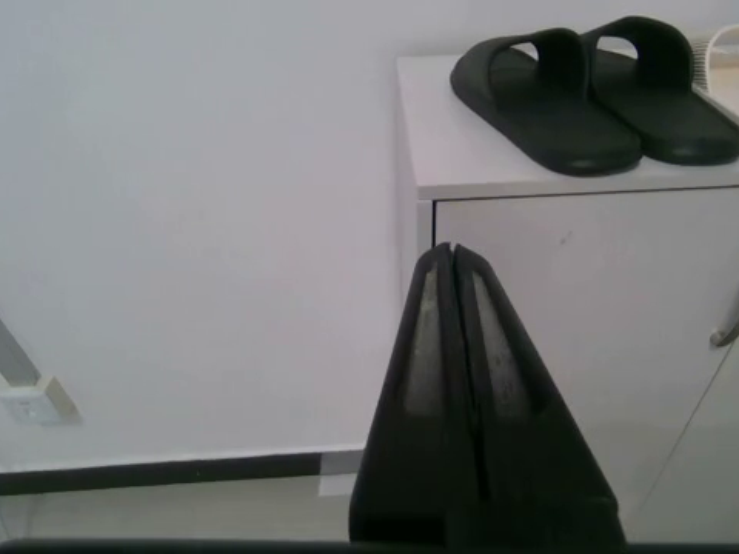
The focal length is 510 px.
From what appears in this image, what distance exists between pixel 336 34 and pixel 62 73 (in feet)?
0.854

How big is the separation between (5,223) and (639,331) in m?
0.647

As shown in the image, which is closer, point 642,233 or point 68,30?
point 642,233

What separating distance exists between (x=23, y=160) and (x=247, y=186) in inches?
8.80

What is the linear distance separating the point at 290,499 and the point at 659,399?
2.139 feet

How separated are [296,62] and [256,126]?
0.077 m

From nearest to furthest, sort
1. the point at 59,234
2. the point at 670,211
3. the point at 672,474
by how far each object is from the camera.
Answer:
the point at 670,211 → the point at 672,474 → the point at 59,234

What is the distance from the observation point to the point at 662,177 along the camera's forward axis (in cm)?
26.9

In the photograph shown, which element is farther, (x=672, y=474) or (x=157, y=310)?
(x=157, y=310)

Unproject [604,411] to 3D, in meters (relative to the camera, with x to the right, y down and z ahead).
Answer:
(0.192, 0.110, 0.391)

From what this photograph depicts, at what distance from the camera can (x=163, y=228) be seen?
0.585m

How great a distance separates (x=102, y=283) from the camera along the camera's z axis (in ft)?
2.053

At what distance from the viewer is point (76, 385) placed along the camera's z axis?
2.382ft

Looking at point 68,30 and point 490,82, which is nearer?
point 490,82

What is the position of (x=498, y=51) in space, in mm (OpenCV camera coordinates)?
(85, -149, 324)

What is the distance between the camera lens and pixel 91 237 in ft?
1.939

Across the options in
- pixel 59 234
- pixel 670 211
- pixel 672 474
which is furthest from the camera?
pixel 59 234

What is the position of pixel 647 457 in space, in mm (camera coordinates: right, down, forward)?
(257, 167, 436)

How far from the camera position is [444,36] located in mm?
475

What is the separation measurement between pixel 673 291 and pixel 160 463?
80.2 centimetres

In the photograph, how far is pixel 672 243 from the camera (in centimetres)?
29.3

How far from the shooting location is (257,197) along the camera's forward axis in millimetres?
565

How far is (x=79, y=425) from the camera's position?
77.8cm
